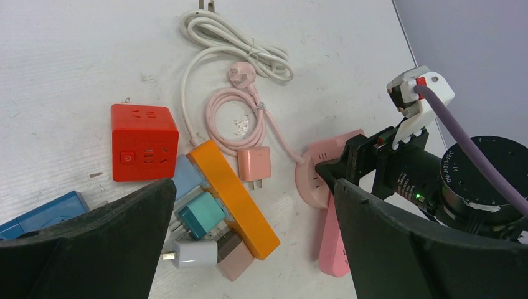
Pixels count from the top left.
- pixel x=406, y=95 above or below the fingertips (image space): above
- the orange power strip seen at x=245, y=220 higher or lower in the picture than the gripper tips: lower
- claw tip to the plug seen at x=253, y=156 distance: 0.21 m
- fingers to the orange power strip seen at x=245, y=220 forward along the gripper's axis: 0.06 m
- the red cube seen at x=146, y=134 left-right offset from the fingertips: 0.10 m left
